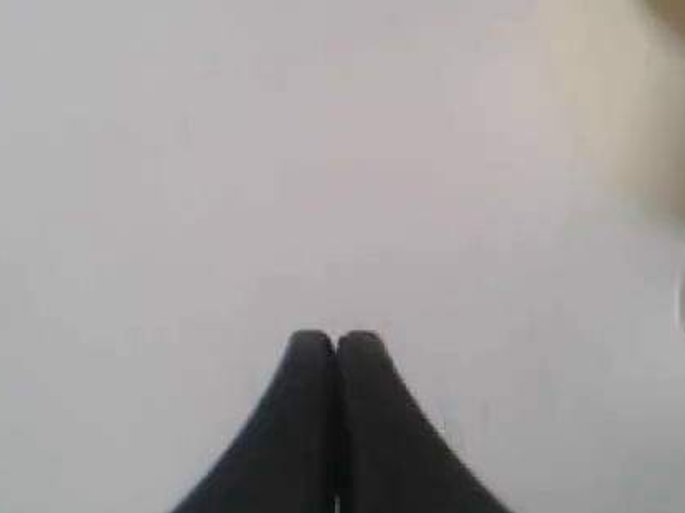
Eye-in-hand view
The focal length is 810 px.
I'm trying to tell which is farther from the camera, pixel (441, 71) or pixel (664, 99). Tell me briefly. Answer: Of pixel (441, 71) and pixel (664, 99), the camera is farther from pixel (441, 71).
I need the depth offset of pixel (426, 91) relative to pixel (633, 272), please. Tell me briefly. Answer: The additional distance from the camera to pixel (426, 91), beyond pixel (633, 272), is 3.3 inches.
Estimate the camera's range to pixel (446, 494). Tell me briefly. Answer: Seen from the camera, pixel (446, 494) lies at a depth of 3.1 inches.
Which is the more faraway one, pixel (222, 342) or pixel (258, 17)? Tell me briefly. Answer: From the camera's viewpoint, the farther of pixel (222, 342) and pixel (258, 17) is pixel (258, 17).
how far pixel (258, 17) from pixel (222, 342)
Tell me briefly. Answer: The distance of pixel (258, 17) from pixel (222, 342) is about 10.6 inches.
